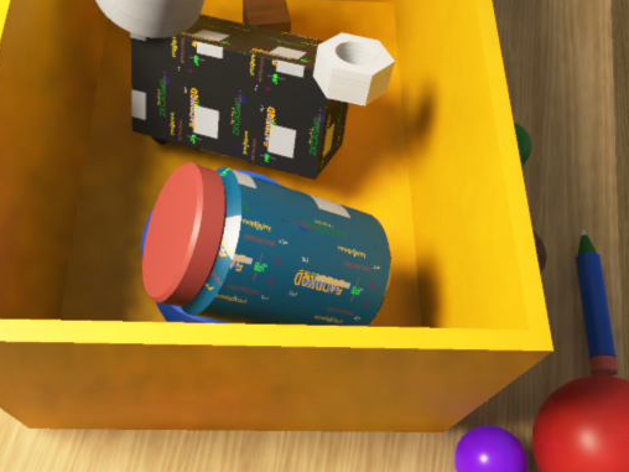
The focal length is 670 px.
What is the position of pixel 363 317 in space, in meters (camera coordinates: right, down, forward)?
(0.026, 0.043, 0.350)

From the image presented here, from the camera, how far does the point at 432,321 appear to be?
1.413 ft

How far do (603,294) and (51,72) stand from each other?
39.2 cm

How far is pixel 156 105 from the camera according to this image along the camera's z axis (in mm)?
451

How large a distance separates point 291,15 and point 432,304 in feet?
0.954

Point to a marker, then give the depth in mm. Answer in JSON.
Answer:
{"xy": [594, 310], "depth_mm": 461}

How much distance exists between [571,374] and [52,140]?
1.220 feet

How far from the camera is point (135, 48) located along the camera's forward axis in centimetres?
43.7

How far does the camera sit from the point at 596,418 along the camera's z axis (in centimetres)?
36.9

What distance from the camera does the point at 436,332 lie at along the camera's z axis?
277 mm

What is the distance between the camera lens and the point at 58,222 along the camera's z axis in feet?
1.408

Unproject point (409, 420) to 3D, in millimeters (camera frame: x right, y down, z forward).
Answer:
(56, 110, 395)

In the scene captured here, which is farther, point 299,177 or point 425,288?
point 299,177

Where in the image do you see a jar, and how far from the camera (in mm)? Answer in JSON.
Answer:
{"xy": [263, 253], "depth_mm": 311}

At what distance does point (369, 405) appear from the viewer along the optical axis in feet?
1.183

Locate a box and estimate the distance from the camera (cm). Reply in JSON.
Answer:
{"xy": [237, 96], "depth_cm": 43.0}

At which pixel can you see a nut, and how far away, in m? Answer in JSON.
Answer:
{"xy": [353, 77], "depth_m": 0.374}

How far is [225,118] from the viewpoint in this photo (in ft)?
1.443

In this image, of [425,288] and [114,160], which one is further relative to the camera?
[114,160]

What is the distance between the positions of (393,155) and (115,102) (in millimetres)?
219
